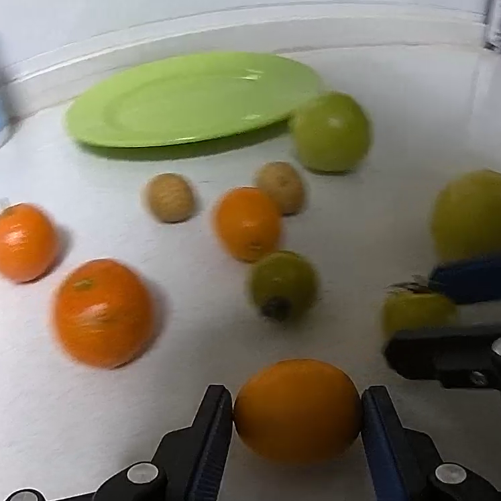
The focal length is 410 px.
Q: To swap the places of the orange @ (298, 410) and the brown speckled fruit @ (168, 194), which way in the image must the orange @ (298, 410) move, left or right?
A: left
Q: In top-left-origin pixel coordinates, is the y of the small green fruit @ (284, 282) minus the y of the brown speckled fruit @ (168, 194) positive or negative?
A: positive
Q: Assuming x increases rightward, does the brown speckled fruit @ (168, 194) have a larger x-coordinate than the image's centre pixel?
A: no
